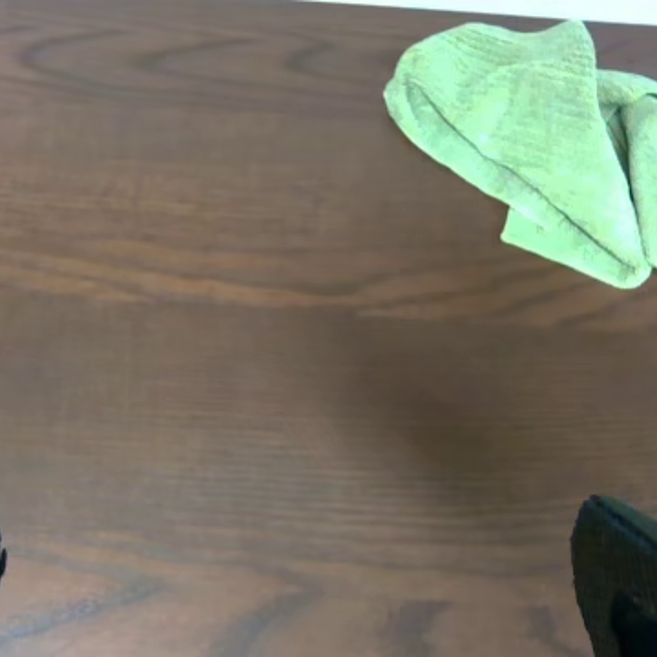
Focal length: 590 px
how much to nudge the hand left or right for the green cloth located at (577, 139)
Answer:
8.4in right
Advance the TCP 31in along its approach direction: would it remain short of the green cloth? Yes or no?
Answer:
no
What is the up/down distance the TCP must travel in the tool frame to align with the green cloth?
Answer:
0.7in up
